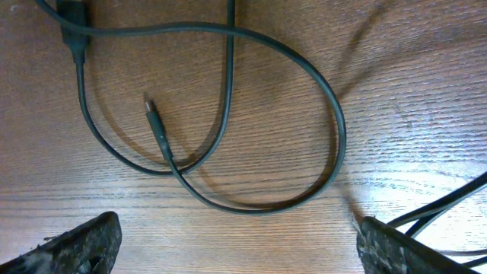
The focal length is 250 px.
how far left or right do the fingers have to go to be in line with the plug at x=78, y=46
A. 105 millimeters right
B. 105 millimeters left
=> B.
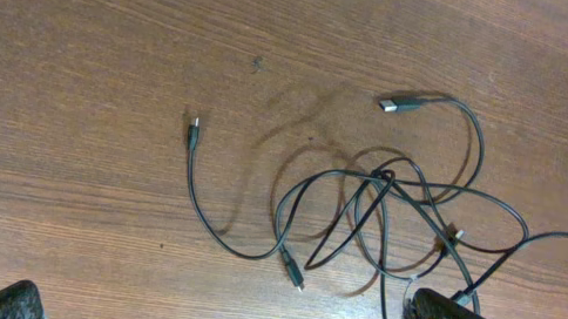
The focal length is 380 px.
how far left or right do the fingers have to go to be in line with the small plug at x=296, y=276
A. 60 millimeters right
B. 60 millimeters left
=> A.
